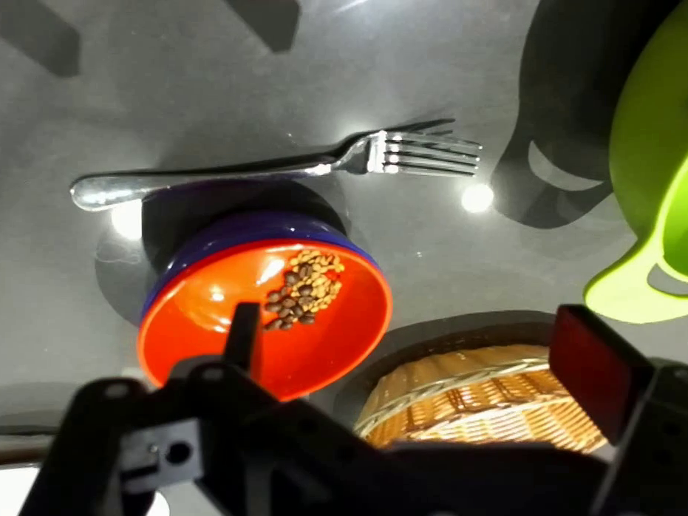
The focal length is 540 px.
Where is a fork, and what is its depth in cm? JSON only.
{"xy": [250, 176], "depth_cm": 28.2}
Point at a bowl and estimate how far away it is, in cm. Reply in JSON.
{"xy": [315, 343], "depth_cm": 34.4}
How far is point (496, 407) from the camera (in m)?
0.36
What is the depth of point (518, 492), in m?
0.09
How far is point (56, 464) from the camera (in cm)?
8.7
